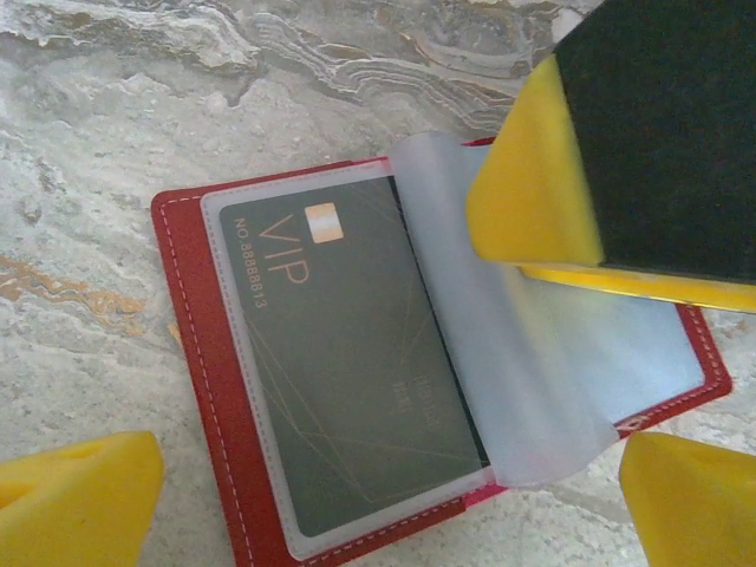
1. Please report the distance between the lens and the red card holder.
0.114 meters
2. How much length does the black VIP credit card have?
0.088 meters
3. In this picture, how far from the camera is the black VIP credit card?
0.123 meters
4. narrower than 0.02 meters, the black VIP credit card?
No
